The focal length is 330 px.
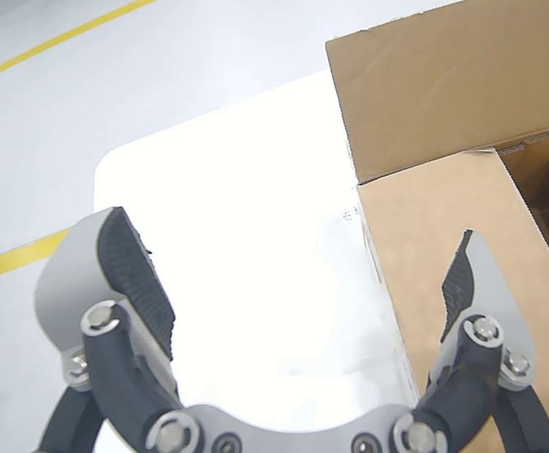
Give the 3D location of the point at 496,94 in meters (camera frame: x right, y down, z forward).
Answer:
(0.186, -0.111, 0.254)

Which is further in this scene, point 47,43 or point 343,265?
point 47,43

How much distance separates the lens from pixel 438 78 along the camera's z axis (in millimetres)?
253

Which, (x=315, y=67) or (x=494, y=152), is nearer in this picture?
(x=494, y=152)

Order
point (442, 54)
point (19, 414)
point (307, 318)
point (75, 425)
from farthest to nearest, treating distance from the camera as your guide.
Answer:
1. point (19, 414)
2. point (307, 318)
3. point (442, 54)
4. point (75, 425)

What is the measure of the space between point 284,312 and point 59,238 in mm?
1348

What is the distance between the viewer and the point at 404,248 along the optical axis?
10.07 inches

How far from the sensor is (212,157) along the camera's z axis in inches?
21.89

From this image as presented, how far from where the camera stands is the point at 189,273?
0.488m

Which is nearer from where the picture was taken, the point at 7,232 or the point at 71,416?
the point at 71,416

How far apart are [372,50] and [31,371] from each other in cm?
148.6

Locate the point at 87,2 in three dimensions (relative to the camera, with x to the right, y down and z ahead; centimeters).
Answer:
(-122.5, -146.0, 212.2)

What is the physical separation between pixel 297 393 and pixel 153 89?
162.9 centimetres

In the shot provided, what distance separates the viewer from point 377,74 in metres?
0.256

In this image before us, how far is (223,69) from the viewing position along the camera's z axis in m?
1.554

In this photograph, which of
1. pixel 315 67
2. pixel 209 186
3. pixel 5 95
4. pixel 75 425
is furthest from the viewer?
pixel 5 95

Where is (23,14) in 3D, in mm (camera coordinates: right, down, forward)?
(-1794, -1507, 2307)

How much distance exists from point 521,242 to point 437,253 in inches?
2.39

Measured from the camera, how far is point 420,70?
0.252 meters

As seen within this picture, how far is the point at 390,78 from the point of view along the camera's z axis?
0.256 meters

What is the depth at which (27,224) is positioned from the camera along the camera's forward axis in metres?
1.500

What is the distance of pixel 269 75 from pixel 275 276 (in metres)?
1.257

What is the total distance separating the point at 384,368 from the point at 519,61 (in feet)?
1.093
